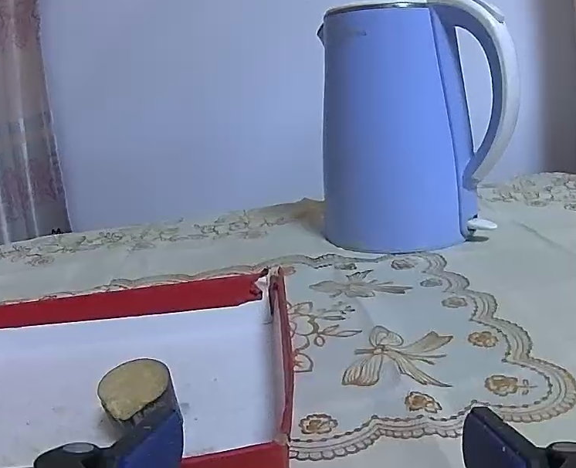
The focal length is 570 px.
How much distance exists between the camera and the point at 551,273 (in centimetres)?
42.0

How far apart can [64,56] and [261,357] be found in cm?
124.8

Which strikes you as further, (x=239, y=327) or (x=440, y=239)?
(x=440, y=239)

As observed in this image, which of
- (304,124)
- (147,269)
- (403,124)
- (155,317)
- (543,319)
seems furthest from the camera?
(304,124)

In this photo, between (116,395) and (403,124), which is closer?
(116,395)

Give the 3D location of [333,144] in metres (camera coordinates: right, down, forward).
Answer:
(0.042, -0.084, 0.541)

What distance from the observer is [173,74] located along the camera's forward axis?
1.252m

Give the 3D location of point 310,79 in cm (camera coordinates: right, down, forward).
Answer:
(4.4, -31.8, 115.6)

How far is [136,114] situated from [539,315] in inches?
44.92

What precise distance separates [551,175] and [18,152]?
1219mm

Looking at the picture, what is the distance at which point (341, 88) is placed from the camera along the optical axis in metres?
0.519

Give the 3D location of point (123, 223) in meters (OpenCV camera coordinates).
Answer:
(-0.407, -0.029, 1.396)

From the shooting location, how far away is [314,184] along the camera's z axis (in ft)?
4.019

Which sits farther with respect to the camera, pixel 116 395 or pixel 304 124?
pixel 304 124

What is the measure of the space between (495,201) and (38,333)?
0.522 meters

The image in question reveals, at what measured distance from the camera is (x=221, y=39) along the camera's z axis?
1.192 meters

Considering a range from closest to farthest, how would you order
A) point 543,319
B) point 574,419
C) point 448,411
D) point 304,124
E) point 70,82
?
1. point 574,419
2. point 448,411
3. point 543,319
4. point 304,124
5. point 70,82

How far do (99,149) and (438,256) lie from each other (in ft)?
3.555

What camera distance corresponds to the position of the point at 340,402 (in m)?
0.279

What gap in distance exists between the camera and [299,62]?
1155 millimetres

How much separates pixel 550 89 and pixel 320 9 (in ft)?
1.560

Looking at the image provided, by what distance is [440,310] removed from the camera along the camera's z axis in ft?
1.219

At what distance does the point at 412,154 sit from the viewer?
19.66 inches
